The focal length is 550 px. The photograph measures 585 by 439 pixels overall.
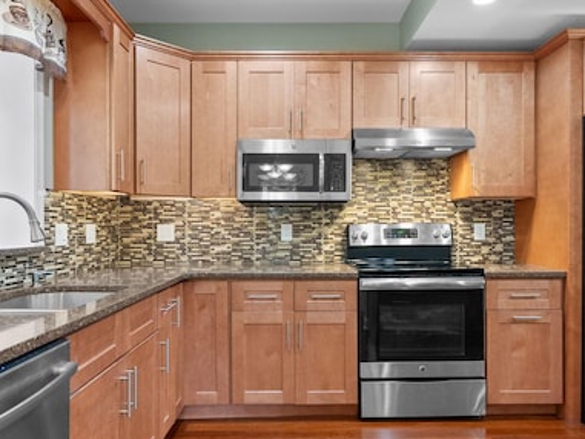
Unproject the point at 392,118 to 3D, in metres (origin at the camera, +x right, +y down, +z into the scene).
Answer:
(0.64, -0.65, 3.57)

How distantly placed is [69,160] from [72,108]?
28 cm

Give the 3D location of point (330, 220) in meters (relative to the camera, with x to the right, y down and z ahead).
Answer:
(0.27, 0.01, 3.82)

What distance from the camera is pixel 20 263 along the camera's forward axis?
2.51 metres

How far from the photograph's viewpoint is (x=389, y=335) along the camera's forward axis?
3.19 metres

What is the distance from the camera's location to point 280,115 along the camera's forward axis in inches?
141

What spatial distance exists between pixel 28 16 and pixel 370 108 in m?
2.03

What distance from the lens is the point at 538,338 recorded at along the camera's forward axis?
126 inches

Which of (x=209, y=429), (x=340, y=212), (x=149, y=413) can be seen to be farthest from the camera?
(x=340, y=212)

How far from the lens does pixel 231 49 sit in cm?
383

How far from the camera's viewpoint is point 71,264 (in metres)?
3.06

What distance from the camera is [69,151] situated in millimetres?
2913

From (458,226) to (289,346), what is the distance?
1511mm

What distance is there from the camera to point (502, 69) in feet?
11.8

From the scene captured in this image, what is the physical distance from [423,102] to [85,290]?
7.77 feet

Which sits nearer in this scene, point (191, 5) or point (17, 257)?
point (17, 257)

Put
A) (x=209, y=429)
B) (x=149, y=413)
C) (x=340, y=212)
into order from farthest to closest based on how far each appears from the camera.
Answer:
(x=340, y=212) > (x=209, y=429) > (x=149, y=413)

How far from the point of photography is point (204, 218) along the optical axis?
3.83 metres

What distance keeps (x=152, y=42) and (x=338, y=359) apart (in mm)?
2213

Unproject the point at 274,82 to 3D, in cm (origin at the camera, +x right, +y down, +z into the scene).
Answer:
(-12, -88, 358)

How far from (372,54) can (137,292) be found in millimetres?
2250

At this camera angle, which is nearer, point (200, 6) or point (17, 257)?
point (17, 257)

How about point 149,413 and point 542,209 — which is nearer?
point 149,413
